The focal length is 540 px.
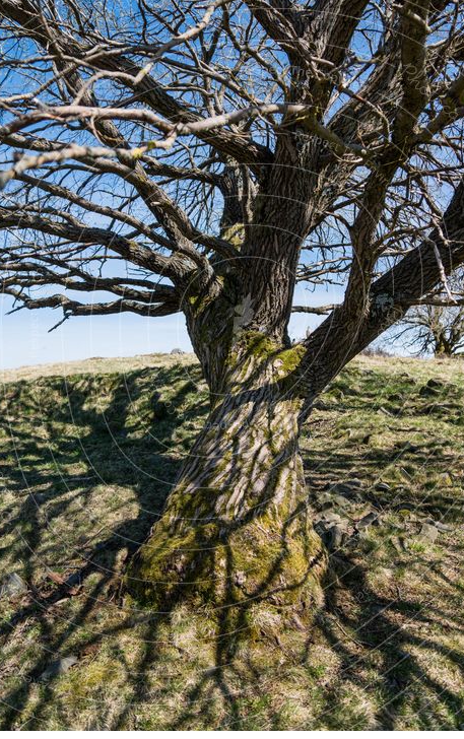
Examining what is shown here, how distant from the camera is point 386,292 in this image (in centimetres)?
497

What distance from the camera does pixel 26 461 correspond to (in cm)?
805

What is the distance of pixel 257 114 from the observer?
2608mm

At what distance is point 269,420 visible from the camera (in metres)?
4.85

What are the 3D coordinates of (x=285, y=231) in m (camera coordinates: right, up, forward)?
(0.52, 1.32, 5.12)

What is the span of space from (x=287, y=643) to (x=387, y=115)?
4.53 m

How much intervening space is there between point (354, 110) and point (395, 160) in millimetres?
1858

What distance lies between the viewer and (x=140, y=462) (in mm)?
7132

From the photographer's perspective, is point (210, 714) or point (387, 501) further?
point (387, 501)

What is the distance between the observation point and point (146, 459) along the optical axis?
7252mm

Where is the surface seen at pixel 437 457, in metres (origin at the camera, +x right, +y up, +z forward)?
(2.36, -1.01, 6.21)

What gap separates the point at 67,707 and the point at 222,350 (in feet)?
10.5

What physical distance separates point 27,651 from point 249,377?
9.00 feet

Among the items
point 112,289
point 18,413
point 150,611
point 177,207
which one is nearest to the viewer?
point 150,611

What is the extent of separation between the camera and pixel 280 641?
149 inches

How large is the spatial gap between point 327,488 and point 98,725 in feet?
10.6

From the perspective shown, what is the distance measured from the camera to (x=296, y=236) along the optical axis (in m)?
5.17

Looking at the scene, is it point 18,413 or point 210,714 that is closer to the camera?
point 210,714

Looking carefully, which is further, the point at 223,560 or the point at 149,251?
the point at 149,251

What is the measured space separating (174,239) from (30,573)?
343cm

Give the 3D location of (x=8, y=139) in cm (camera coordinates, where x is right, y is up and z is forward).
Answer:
(-145, 149, 348)

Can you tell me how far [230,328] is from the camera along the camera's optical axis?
5482 mm

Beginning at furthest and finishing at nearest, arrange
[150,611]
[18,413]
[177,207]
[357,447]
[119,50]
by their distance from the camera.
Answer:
[18,413] → [357,447] → [177,207] → [150,611] → [119,50]
